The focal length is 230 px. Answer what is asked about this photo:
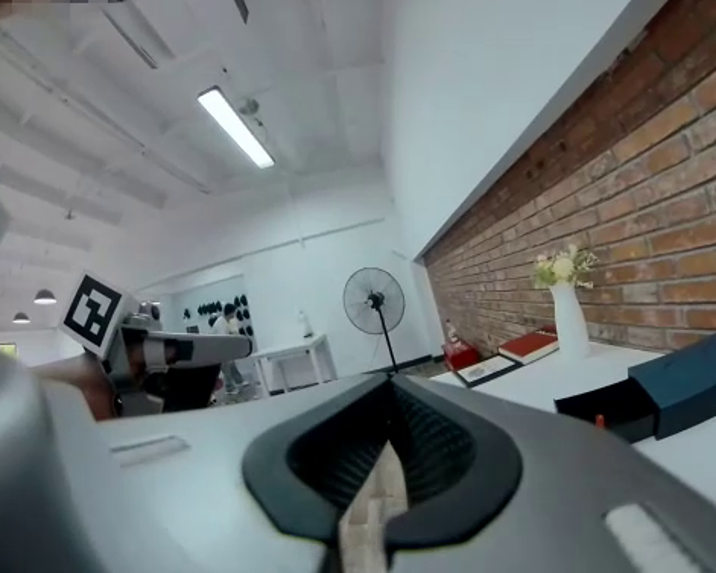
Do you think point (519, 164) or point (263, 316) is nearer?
point (519, 164)

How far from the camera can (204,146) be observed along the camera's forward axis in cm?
246.6

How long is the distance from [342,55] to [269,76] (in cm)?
72.7

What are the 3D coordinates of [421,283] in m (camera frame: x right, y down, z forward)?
(0.868, -0.034, 3.046)

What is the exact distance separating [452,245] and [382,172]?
2.119 metres

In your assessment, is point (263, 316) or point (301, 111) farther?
point (263, 316)

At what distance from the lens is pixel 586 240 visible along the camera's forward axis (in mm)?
474

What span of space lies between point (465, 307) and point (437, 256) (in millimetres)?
709

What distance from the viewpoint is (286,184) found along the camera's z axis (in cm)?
338.5

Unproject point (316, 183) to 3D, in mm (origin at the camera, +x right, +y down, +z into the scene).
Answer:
(-665, -1577, 3333)

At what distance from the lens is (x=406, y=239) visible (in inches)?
116.46

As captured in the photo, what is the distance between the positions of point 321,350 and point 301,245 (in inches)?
59.79

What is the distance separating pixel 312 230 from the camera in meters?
3.313

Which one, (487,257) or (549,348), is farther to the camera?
(487,257)

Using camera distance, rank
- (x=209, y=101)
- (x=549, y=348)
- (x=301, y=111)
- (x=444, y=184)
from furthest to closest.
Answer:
(x=301, y=111), (x=209, y=101), (x=444, y=184), (x=549, y=348)

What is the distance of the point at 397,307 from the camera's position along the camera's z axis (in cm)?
276.5

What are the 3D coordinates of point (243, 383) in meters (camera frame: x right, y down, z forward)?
(-1.888, 1.607, 3.575)

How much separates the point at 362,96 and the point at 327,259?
6.984 feet

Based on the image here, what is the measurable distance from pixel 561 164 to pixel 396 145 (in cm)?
193.4

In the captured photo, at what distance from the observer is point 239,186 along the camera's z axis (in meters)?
3.408

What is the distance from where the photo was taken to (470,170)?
0.819 m

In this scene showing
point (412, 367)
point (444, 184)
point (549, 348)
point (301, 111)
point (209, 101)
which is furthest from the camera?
point (412, 367)

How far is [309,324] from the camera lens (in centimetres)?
326.5
